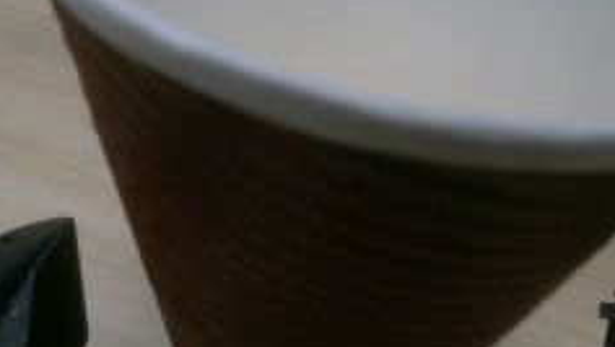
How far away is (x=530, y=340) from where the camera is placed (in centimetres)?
15.4

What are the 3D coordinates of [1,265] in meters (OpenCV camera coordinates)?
(-0.039, 0.012, 0.070)

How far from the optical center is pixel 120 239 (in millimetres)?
162

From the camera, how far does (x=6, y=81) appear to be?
0.673 ft

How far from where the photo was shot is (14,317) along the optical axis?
68 millimetres

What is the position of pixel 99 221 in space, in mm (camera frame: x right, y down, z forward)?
(-62, 14, 165)

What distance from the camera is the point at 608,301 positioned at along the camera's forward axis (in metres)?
0.165

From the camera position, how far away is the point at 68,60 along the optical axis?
218mm

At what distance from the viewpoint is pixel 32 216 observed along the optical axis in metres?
0.164

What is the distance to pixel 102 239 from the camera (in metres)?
0.161

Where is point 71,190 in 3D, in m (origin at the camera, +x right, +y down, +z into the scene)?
(-0.073, 0.005, 0.172)

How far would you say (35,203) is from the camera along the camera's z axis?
167 millimetres

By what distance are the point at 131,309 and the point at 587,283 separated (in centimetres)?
13.3
